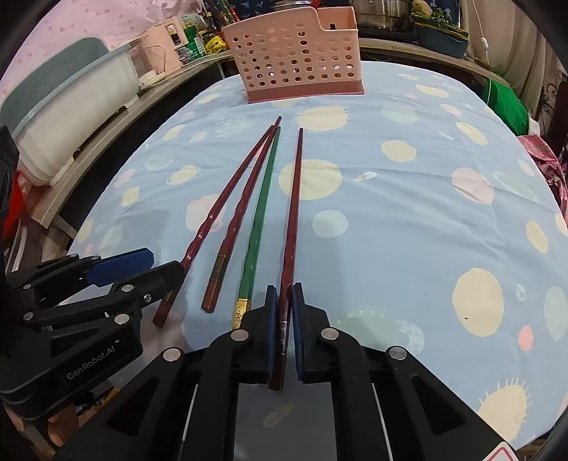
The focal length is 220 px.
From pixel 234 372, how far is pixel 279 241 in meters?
0.100

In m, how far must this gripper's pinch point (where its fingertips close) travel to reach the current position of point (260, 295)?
0.017

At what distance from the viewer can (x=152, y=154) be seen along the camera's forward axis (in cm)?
29.2

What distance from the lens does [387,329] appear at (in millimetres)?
105

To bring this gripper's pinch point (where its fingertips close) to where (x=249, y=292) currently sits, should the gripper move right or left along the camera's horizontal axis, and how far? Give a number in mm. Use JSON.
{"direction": "left", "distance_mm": 24}

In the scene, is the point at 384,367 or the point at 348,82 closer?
the point at 384,367

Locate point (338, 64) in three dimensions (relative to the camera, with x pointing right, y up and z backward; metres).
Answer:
(0.073, 0.240, -0.226)

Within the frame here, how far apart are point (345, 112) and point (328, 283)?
212mm

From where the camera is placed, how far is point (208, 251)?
160 millimetres

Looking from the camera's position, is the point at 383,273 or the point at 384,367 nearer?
the point at 384,367

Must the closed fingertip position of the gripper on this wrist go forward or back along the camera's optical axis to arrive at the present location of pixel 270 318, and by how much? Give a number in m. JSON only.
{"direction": "back", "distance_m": 0.038}

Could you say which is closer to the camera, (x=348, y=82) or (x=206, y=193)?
(x=206, y=193)

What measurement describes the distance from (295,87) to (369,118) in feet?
0.427

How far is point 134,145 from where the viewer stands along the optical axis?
0.574 meters

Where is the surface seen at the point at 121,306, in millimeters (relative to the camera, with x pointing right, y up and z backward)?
(-77, -32, -79)

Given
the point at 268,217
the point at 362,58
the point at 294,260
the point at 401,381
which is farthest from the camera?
the point at 362,58

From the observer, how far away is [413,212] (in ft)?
0.461

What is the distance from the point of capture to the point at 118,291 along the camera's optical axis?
0.084 metres

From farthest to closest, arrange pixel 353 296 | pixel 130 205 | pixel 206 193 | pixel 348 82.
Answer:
pixel 348 82, pixel 130 205, pixel 206 193, pixel 353 296

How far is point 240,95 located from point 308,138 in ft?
0.798

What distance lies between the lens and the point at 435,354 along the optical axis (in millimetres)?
89

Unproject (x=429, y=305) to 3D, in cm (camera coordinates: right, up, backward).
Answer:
(8.5, -4.0, -10.5)

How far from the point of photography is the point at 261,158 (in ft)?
0.678

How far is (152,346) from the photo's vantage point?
0.125m

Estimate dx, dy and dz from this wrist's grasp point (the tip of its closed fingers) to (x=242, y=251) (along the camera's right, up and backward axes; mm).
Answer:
(-31, 27, -24)

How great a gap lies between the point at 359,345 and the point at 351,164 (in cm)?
15.5

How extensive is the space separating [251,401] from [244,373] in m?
0.057
